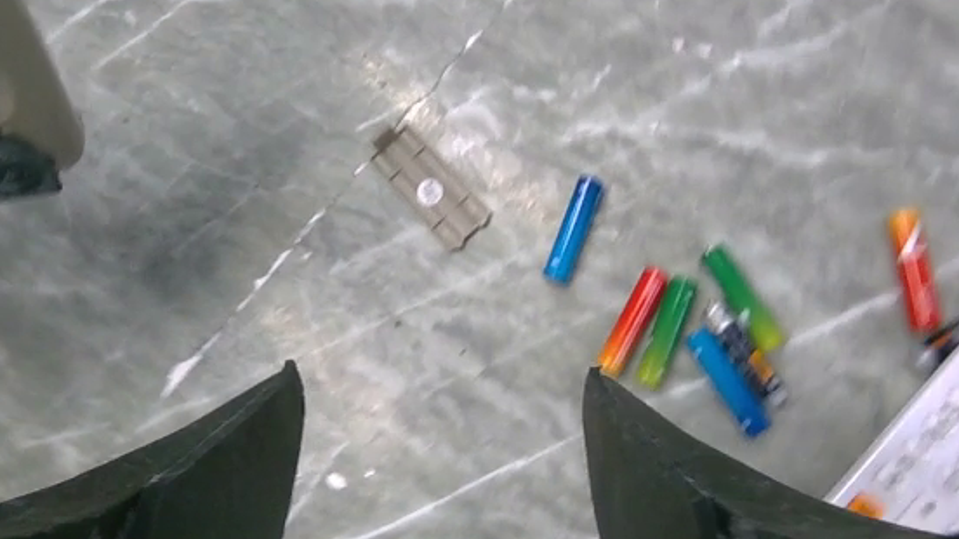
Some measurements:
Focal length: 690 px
Query: Suppose a grasp at the current spot misses the blue battery located at column 584, row 202. Seen from the camera, which side of the blue battery located at column 584, row 202 did the empty grasp land on, left or right?
Result: left
Query: If a hand at the photo's centre retreats from the reddish battery located at column 906, row 225, does it go left or right?
Result: left
Query: If a cover slid in from the right edge of the image, would the reddish battery located at column 906, row 225 be hidden before or after the blue battery located at column 584, row 202?
Result: before
